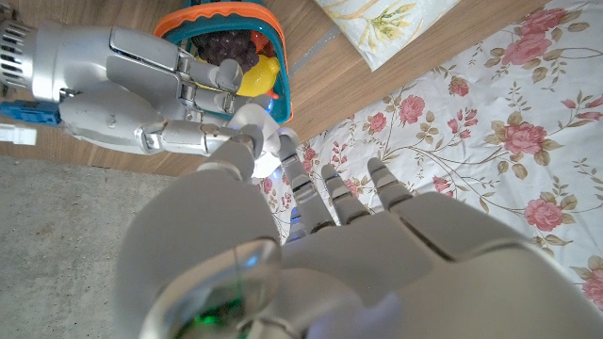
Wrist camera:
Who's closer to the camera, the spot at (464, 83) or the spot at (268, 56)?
The spot at (268, 56)
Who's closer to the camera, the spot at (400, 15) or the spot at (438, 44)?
The spot at (400, 15)
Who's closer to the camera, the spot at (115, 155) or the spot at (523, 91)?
The spot at (523, 91)
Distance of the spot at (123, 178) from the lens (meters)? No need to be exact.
0.74 m
